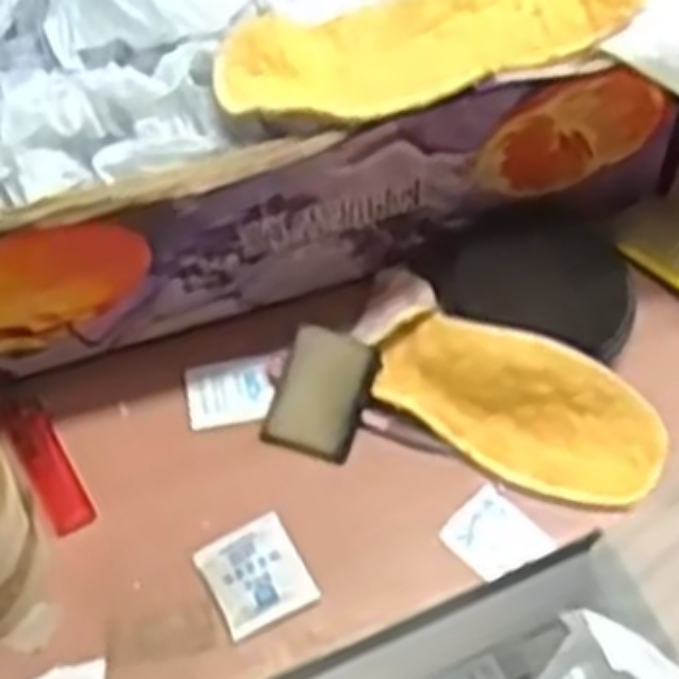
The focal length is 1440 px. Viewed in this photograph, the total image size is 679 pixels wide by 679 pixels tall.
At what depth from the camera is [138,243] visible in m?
0.66

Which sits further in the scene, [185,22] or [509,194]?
[509,194]

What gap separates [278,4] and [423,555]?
0.897 ft

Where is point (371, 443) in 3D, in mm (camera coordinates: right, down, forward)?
(16, 51, 712)

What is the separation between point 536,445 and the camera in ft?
2.29

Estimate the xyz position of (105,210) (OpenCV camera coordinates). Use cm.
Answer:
(-10.1, -5.6, 62.0)

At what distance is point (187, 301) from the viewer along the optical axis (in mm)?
715

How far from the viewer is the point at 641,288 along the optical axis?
2.456ft

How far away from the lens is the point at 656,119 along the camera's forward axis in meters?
0.72

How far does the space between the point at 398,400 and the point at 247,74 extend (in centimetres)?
18.0

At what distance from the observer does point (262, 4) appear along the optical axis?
0.69 m

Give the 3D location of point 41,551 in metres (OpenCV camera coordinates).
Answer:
(-0.142, 0.101, 0.687)

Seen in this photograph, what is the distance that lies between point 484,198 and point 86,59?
0.21m

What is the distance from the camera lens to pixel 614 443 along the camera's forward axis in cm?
69.6

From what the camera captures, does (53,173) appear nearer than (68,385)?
Yes

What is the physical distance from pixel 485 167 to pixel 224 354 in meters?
0.17

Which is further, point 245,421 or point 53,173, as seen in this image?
point 245,421

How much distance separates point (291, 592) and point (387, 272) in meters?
0.18

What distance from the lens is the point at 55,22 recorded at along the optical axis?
2.210 feet

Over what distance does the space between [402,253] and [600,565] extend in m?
0.21

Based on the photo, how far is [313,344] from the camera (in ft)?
2.33
